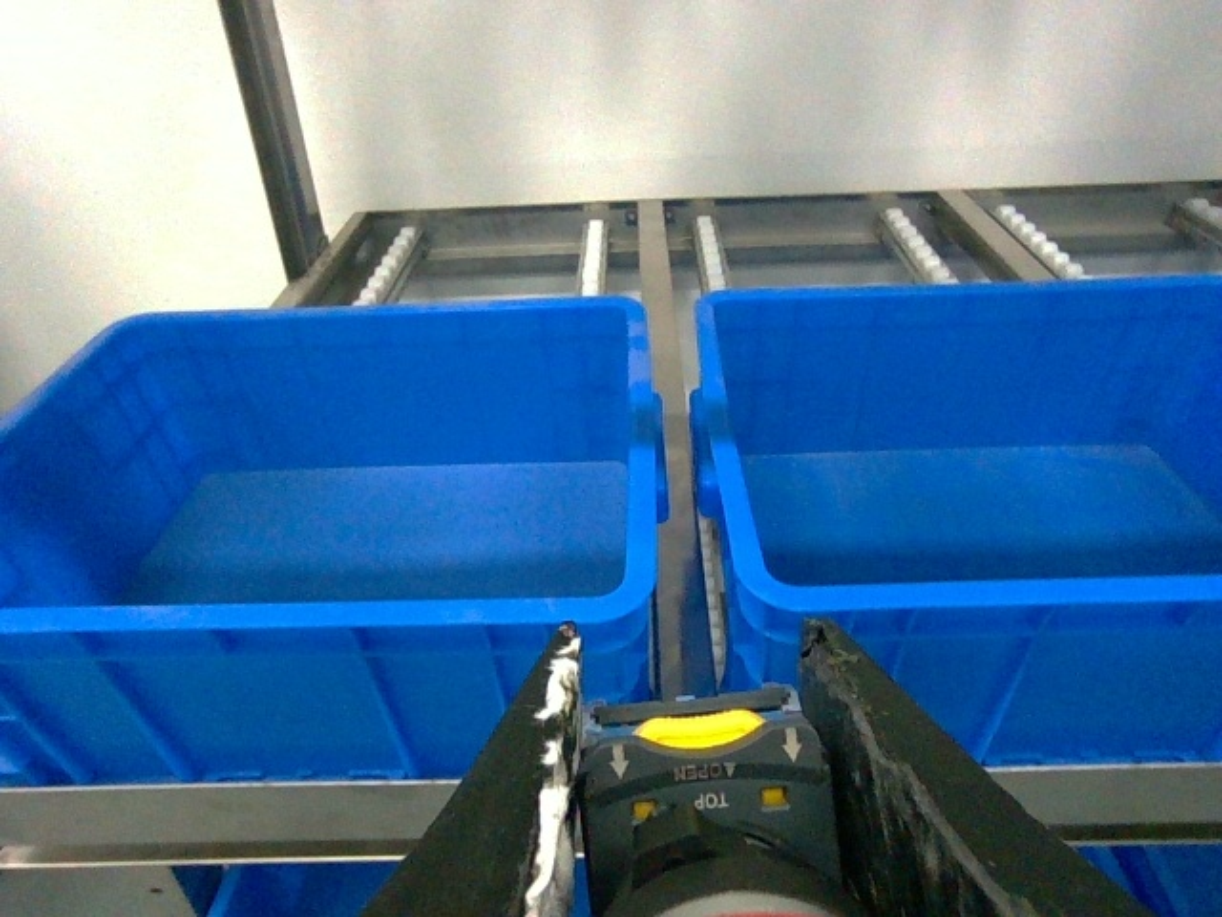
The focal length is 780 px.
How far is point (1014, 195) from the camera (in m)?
1.195
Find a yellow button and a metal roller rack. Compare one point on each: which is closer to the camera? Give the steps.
Yellow button: at (711, 730), depth ≈ 8.8 cm
Metal roller rack: at (86, 849), depth ≈ 45.5 cm
Comparison: 8.8 < 45.5
Closer: yellow button
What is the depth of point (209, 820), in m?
0.447
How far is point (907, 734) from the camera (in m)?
0.074
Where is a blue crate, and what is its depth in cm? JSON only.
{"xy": [302, 535], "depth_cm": 62.1}
